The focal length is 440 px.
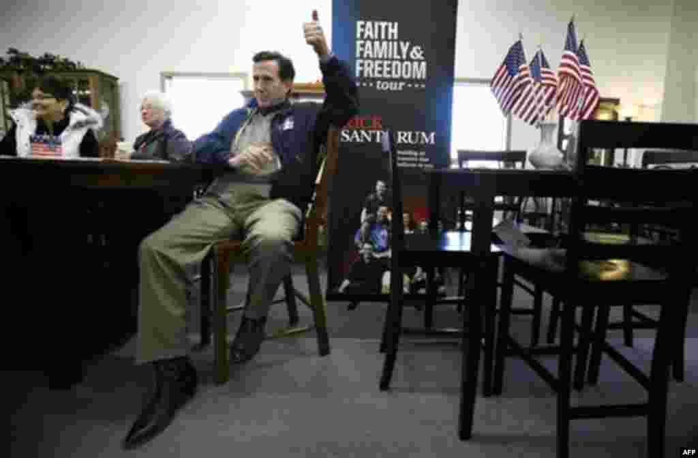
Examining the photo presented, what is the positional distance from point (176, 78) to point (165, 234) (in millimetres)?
4444

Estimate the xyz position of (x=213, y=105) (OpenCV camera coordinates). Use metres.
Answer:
(-1.67, -1.52, 5.44)

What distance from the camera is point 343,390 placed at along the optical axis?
5.28 feet

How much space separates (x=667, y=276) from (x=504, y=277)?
0.46m

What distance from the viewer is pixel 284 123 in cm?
193

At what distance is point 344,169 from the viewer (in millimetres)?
2494

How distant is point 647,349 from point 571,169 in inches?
42.1

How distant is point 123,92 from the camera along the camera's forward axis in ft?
17.1

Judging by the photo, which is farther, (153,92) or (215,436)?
(153,92)

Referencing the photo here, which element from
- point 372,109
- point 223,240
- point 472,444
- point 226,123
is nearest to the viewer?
point 472,444

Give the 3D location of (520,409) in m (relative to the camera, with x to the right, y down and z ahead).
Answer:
(0.58, 0.61, 1.51)

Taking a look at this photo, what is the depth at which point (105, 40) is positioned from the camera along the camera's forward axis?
514 centimetres

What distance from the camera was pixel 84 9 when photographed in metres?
5.09

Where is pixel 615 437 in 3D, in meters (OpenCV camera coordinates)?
(0.82, 0.64, 1.35)

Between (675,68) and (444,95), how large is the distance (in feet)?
14.7

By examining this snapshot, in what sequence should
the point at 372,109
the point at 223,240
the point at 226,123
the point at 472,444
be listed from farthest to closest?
the point at 372,109, the point at 226,123, the point at 223,240, the point at 472,444

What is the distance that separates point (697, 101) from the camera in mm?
5086

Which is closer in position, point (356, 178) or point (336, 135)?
point (336, 135)

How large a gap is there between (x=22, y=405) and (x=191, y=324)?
0.85 metres

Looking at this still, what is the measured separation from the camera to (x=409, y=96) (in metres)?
2.46

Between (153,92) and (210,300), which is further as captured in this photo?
(153,92)

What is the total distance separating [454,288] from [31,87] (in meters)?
3.05

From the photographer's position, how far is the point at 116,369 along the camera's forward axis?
5.66ft
